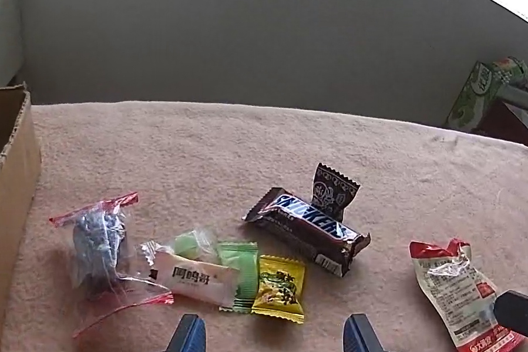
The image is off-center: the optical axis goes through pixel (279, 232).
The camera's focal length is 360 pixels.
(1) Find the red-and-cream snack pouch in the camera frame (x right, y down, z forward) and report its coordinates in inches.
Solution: 4.8, 1.4, 8.9
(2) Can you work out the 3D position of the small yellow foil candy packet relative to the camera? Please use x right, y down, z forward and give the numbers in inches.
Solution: 0.1, 1.0, 8.2
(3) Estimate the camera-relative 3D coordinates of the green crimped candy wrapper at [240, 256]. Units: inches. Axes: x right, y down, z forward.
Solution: -0.8, 0.6, 8.3
